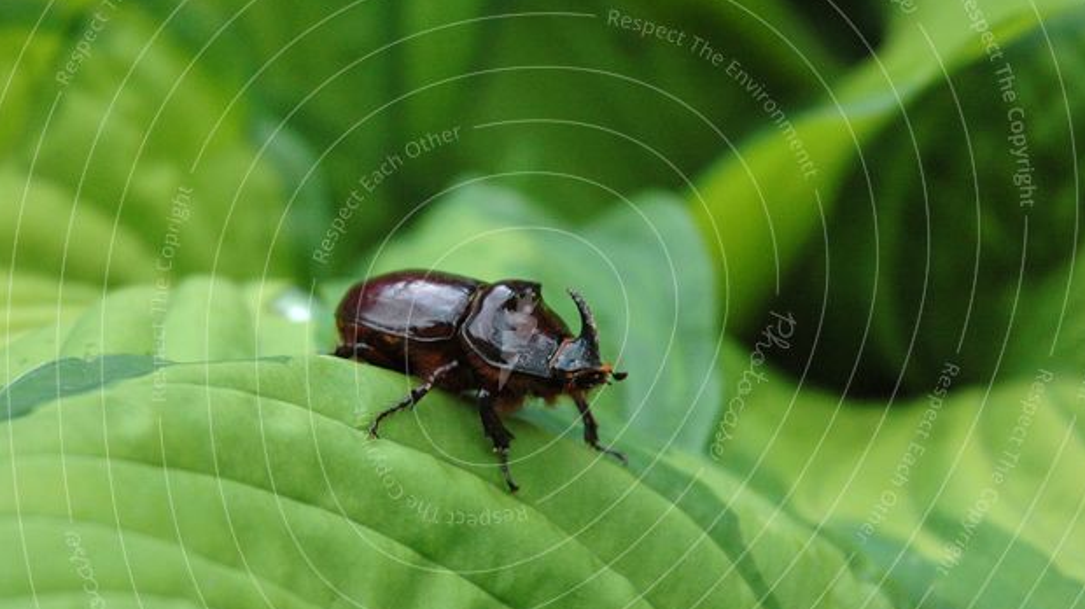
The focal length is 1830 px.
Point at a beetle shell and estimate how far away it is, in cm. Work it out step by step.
Pixel: (473, 345)
Edge pixels: (340, 307), (623, 377)
Size in pixels = sqrt((623 - 340)^2 + (377 - 307)^2) = 292 px
Actual size ≈ 3.2 cm
Depth = focal length * actual size / size in pixels = 1830 * 3.2 / 292 = 20.1 cm
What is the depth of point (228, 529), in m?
0.168
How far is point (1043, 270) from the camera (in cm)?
23.3
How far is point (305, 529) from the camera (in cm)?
17.3
